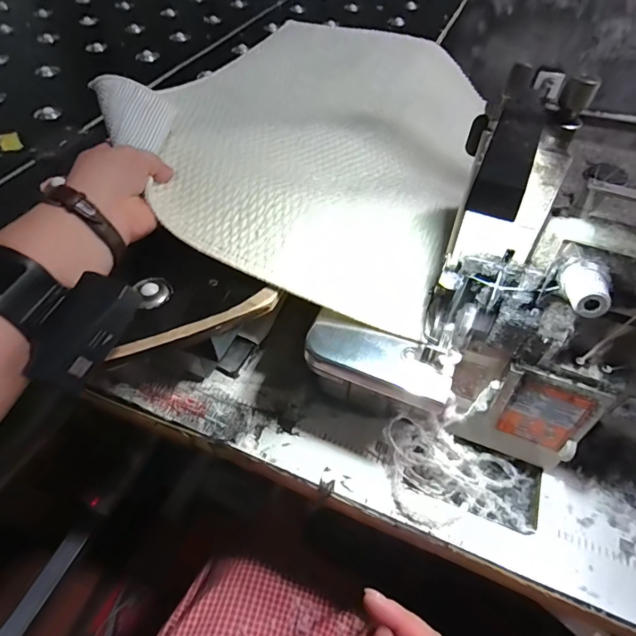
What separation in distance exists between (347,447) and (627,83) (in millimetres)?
1680

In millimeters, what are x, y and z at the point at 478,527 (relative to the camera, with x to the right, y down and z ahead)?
(128, 167, 333)

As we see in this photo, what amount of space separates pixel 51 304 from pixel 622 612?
438mm

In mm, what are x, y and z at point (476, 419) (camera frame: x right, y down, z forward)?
(132, 84, 347)

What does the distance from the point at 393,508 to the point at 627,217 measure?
265 mm

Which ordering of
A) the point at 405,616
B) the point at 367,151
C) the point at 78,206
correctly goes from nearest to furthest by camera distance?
1. the point at 405,616
2. the point at 78,206
3. the point at 367,151

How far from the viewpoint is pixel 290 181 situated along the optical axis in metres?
0.390

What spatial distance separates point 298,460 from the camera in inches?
14.28

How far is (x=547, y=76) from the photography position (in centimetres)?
145.3

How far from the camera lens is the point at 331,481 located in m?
0.354

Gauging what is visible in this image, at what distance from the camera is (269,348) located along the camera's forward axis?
1.467 feet

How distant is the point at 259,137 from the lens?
0.430 metres

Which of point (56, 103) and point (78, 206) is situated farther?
point (56, 103)

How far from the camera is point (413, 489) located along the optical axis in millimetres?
349

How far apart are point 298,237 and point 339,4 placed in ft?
2.374

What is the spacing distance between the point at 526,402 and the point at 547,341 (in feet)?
0.216

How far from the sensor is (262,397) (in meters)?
0.402

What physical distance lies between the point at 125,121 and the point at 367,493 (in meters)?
0.378

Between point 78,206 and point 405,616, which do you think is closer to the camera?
point 405,616

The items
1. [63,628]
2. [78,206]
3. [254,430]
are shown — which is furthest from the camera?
[63,628]

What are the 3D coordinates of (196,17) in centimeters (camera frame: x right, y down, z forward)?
(-22.6, -55.7, 77.6)

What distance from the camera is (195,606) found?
18.28 inches
